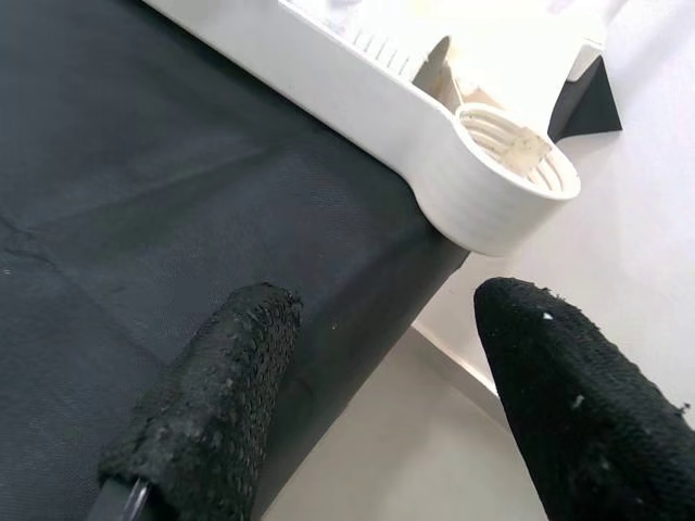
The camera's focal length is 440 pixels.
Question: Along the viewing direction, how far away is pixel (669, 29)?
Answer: Approx. 54.4 cm

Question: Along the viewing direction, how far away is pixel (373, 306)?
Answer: Approx. 15.6 cm

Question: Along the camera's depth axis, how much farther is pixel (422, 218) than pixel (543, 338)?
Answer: Approx. 12.0 cm

